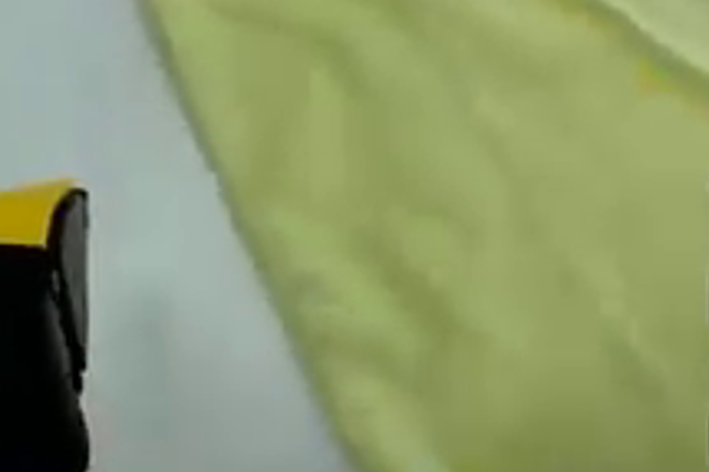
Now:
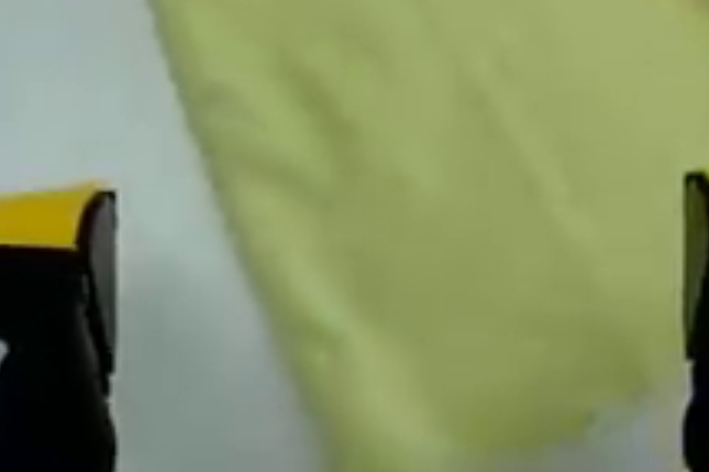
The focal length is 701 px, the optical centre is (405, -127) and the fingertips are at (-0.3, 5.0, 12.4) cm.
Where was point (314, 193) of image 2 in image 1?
[407, 370]
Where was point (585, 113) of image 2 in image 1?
[657, 256]
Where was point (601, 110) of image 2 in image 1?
[673, 250]
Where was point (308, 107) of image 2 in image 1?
[393, 285]
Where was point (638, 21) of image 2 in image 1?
[702, 154]
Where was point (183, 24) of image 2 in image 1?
[263, 217]
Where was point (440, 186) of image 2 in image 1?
[527, 348]
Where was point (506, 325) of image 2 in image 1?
[594, 467]
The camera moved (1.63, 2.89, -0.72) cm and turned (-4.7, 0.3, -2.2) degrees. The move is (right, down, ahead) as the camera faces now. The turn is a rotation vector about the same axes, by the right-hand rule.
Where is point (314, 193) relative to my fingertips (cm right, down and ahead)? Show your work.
In image 1: (407, 370)
Lens distortion: too large to triangulate
Estimated depth ≈ 15.0 cm
Right of the camera ≈ -2.1 cm
Down from the camera ≈ 7.4 cm
Offset = (right, down, depth) − fingertips = (-2.1, 7.4, 15.0) − (-0.3, 5.0, 12.4) = (-1.8, 2.4, 2.6) cm
Between the fingers? no
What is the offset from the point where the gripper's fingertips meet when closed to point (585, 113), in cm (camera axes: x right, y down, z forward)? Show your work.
In image 1: (657, 256)
Lens distortion: too large to triangulate
Estimated depth ≈ 17.8 cm
Right of the camera ≈ 4.9 cm
Down from the camera ≈ 6.5 cm
Offset = (right, down, depth) − fingertips = (4.9, 6.5, 17.8) − (-0.3, 5.0, 12.4) = (5.2, 1.5, 5.4) cm
Between the fingers? no
